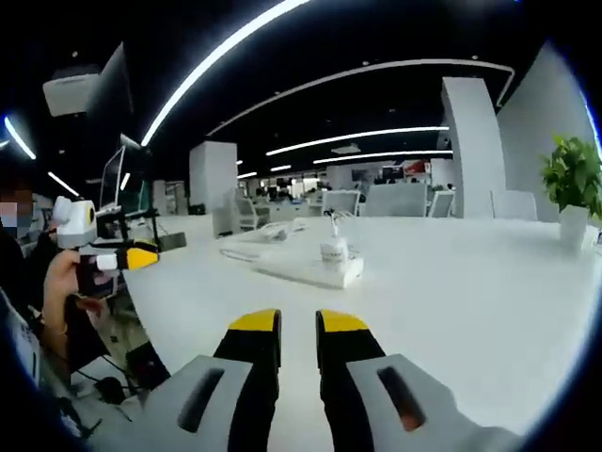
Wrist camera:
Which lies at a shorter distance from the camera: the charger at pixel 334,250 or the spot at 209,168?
the charger at pixel 334,250
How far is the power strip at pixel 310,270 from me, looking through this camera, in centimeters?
32.6 cm
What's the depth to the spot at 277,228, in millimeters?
703 mm
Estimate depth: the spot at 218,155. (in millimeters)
4537 mm
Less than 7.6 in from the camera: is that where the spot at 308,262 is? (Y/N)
N
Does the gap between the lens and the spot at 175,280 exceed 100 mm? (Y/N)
Y
